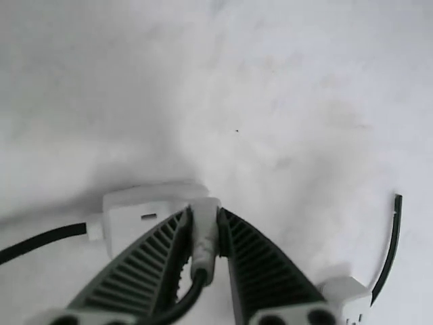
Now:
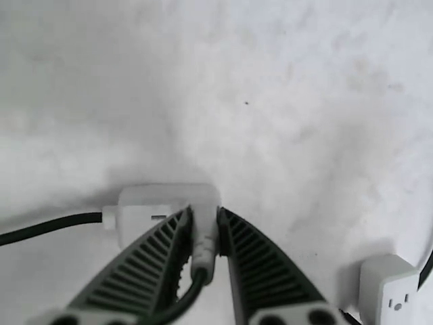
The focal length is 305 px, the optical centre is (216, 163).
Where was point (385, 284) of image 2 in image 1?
[343, 305]
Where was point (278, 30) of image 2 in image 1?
[269, 67]
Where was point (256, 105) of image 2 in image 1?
[244, 133]
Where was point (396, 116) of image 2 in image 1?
[361, 153]
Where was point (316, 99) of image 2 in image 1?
[296, 133]
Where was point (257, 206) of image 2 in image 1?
hidden
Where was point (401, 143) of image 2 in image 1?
[363, 177]
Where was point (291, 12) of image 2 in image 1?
[282, 53]
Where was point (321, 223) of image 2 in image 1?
[290, 247]
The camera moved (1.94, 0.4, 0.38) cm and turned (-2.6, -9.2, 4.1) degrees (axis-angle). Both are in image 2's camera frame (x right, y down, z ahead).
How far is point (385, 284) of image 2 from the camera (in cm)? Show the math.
In image 1: (343, 305)
Lens distortion: small
Corrected for the turn = (343, 305) rotated by (2.6, 9.2, -4.1) degrees = (412, 288)
Disparity in x = 412 - 385 = 27 px
Pixels from centre = 412 - 216 = 196 px
Depth = (focal length × move right - pixels from centre × move ahead) / disparity = (305 × 1.94 - 196 × 0.38) / 27 = (591.7 - 74.48) / 27 = 517.22 / 27 = 19.2 cm
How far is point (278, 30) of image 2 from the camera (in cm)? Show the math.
In image 1: (269, 67)
Lens distortion: small
Corrected for the turn = (269, 67) rotated by (2.6, 9.2, -4.1) degrees = (315, 42)
Disparity in x = 315 - 278 = 37 px
Pixels from centre = 315 - 216 = 99 px
Depth = (focal length × move right - pixels from centre × move ahead) / disparity = (305 × 1.94 - 99 × 0.38) / 37 = (591.7 - 37.62) / 37 = 554.08 / 37 = 15.0 cm
